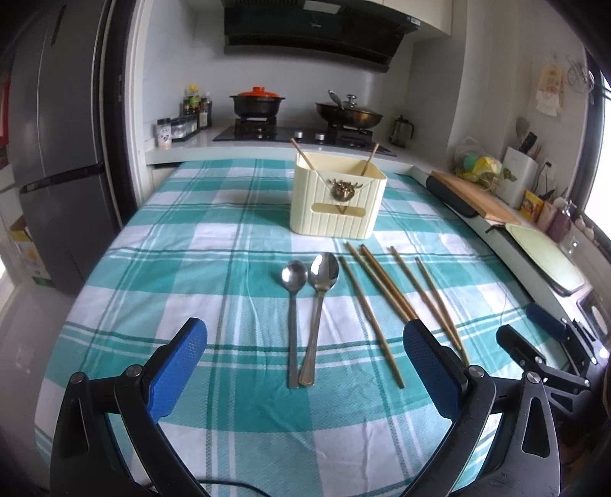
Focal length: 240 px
What's the depth of the cream ribbed utensil holder seen at (337, 199) in this frame? No need to be exact.
Roughly 390 mm
Is distance camera to the black pot seen at (257, 102) smaller than 1600 mm?
Yes
What's the depth of the surface at (129, 121) in this frame? No need to be exact.
Roughly 523 mm
In this photo, does the wok seen at (349, 113) lie less than 1700 mm from the point the shot was taken from?
Yes
the depth at the table seen at (183, 268)? No need to be exact.
Roughly 328 mm
From this vantage point, how far off is the surface at (104, 313)? No need to be exact.
Roughly 232 mm
Does the camera see the surface at (435, 395) from a shorter distance than the surface at (313, 453)?
Yes
